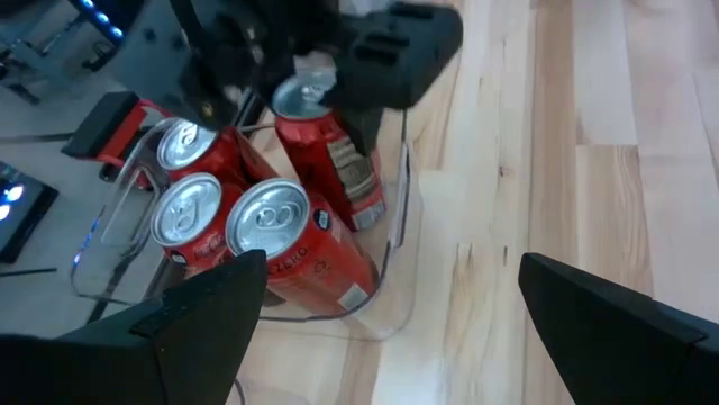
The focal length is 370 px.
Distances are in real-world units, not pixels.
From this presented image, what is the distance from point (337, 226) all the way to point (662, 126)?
0.913ft

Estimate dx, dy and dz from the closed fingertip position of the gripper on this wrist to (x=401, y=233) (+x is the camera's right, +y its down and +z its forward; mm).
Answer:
(24, 5, 211)

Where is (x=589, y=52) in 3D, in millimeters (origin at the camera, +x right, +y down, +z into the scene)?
(222, -150, 353)

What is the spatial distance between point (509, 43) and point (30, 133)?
3601 millimetres

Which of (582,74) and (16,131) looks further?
(16,131)

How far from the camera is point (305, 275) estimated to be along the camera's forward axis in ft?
0.69

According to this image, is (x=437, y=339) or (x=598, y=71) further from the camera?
(x=598, y=71)

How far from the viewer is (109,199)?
308mm

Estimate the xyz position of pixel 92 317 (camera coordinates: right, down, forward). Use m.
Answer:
(-1.194, 0.494, 1.589)

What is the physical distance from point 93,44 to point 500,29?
3805 millimetres

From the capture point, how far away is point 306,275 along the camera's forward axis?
21.1 centimetres

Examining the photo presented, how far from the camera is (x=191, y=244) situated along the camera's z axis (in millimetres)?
226

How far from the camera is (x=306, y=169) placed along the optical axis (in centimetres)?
25.0

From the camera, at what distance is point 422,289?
29.0cm

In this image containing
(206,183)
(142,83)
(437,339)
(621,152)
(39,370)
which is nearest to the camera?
(39,370)

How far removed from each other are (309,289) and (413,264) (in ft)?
0.35

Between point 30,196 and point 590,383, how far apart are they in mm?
2836

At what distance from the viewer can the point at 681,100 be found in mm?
298

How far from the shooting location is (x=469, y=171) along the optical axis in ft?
1.08

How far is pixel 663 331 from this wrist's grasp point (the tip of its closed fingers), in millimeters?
63

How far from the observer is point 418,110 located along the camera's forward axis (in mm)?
388

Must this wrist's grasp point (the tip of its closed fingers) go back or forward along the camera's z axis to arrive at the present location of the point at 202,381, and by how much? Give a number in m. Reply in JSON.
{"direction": "back", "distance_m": 0.036}

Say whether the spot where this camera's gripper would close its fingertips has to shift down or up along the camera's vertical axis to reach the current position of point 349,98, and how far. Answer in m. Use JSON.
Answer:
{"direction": "up", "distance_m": 0.069}

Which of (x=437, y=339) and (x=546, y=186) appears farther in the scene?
(x=546, y=186)

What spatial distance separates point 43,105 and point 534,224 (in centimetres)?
389.6

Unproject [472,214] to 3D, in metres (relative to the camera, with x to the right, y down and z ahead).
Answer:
(0.093, 0.007, 0.309)

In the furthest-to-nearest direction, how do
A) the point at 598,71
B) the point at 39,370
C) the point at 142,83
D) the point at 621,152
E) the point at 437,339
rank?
1. the point at 598,71
2. the point at 621,152
3. the point at 437,339
4. the point at 142,83
5. the point at 39,370
